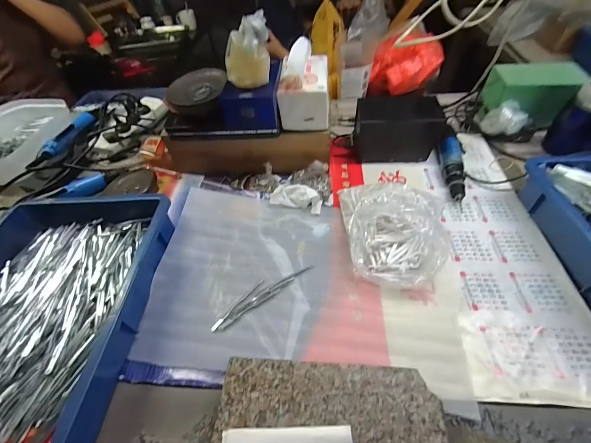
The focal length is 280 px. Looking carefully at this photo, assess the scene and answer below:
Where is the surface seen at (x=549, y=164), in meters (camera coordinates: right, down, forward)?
(0.436, -0.097, 0.481)

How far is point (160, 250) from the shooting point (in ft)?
1.53

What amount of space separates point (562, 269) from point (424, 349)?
0.861 ft

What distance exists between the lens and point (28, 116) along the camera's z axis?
0.81 m

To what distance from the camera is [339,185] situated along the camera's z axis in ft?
1.91

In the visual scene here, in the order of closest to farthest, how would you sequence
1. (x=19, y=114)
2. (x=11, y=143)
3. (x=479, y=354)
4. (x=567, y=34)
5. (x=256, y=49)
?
(x=479, y=354) < (x=256, y=49) < (x=11, y=143) < (x=19, y=114) < (x=567, y=34)

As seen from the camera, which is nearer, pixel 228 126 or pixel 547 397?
pixel 547 397

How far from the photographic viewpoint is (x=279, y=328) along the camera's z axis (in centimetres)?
39.9

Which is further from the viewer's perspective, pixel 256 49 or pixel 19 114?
pixel 19 114

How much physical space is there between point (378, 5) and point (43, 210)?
3.508ft

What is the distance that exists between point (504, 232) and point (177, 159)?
0.65 m

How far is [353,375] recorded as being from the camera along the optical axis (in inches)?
12.91

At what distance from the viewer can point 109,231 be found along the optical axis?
50.8cm

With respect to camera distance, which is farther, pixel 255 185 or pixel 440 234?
pixel 255 185

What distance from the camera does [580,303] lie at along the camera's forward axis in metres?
0.39

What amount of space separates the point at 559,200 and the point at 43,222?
0.88 metres

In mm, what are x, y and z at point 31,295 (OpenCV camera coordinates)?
(-406, 114, 431)

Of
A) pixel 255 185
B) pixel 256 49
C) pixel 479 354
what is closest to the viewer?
pixel 479 354

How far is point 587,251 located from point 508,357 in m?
0.18

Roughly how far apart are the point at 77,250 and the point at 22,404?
22.2 centimetres

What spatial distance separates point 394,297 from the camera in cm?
41.8

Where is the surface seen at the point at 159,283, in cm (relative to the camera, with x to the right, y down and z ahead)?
(-21.8, 10.0, 44.9)

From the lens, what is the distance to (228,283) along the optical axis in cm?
45.4
